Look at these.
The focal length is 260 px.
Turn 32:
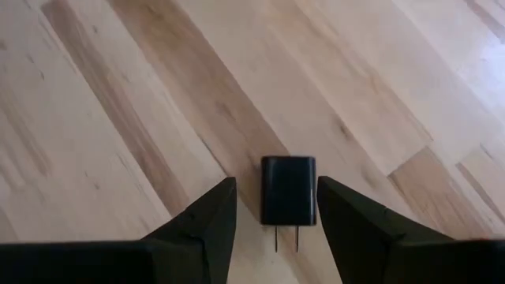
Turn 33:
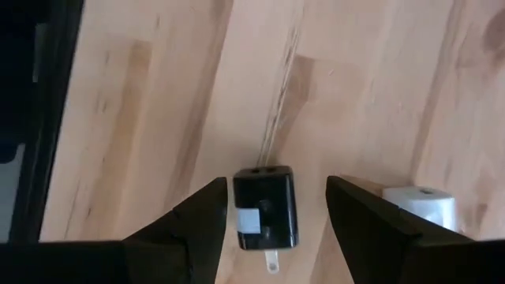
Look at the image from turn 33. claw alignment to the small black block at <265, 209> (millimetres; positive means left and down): 7, 22
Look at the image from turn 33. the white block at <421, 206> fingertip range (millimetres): 74
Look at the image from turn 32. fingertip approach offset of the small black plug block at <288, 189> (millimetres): 26
